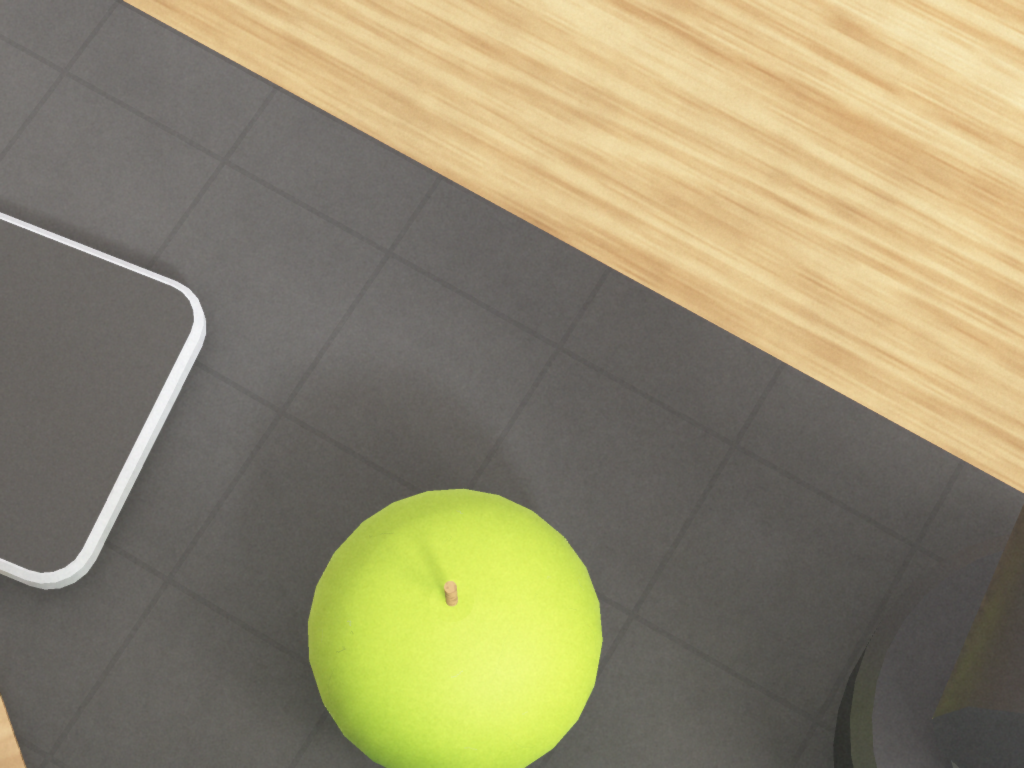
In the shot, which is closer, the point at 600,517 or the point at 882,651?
the point at 882,651

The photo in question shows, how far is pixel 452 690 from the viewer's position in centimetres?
46.1

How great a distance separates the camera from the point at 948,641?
0.482 metres

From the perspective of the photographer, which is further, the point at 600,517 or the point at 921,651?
the point at 600,517

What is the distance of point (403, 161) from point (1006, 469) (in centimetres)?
74.6

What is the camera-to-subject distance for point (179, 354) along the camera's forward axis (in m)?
0.531

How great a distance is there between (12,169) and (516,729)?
0.640 feet

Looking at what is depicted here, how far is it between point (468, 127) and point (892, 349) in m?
0.268

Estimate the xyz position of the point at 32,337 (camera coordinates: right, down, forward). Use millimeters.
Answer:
(-110, -11, 533)

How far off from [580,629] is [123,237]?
6.22 inches

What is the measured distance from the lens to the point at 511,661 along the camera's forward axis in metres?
0.462

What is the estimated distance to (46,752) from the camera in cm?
51.0

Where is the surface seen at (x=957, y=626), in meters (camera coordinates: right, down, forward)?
(0.093, 0.051, 0.484)

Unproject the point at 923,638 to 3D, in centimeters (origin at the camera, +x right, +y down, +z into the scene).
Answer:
(8.6, 5.3, 48.3)

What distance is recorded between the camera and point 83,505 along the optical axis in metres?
0.519

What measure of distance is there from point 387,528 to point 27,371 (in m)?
0.106

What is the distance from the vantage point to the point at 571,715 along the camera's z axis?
478 mm

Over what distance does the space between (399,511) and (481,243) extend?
0.096 metres

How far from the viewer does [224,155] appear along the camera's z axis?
1.839 ft

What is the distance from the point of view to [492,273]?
0.550 m
